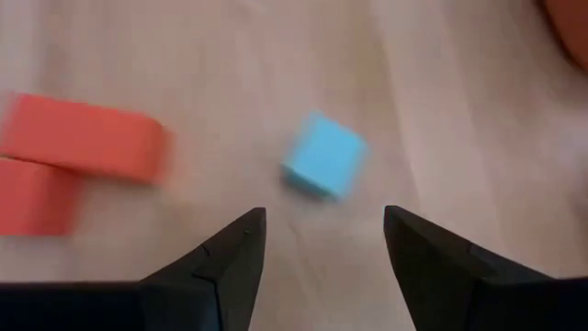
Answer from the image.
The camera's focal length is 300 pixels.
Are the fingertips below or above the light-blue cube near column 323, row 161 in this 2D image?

below

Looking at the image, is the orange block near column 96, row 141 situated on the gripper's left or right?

left

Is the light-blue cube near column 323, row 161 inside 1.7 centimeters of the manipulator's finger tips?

no

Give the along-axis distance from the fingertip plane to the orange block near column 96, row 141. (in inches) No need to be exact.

1

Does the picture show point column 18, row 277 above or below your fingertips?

below

